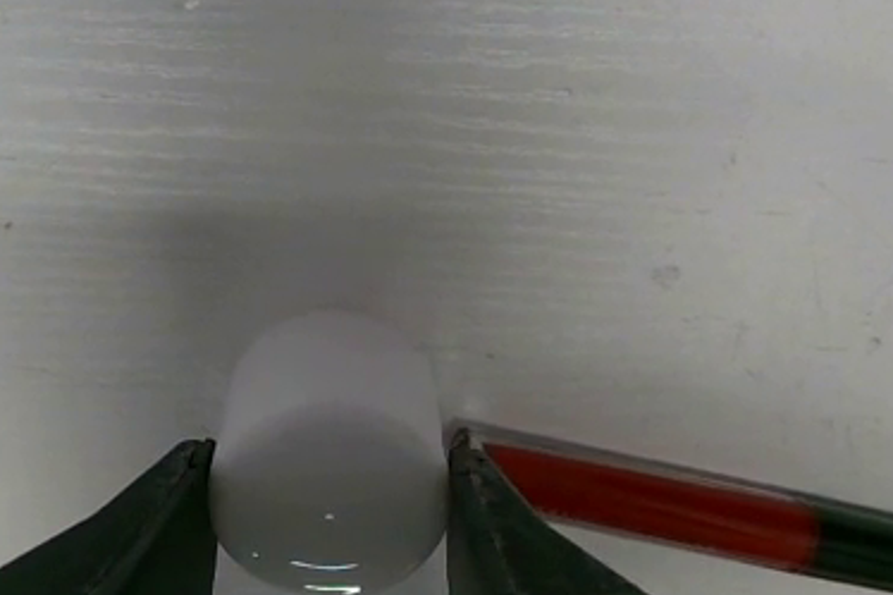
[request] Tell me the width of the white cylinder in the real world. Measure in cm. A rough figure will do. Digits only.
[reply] 3
